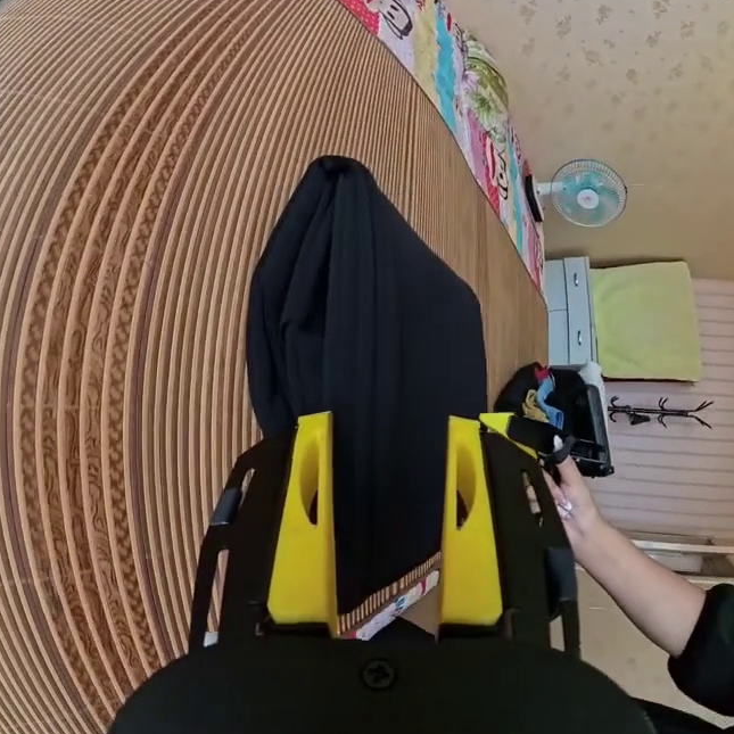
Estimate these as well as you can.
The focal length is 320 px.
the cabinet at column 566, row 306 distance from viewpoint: 2.49 m.
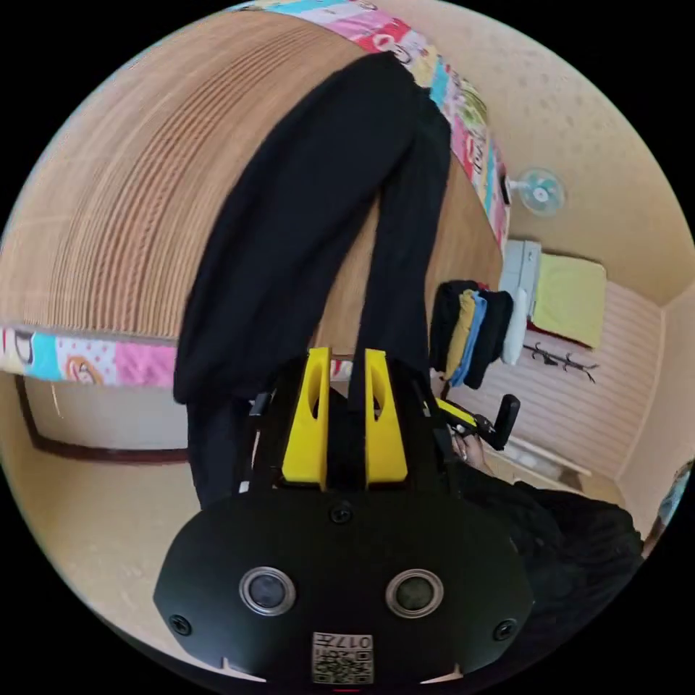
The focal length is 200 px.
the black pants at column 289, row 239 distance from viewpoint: 0.27 m.
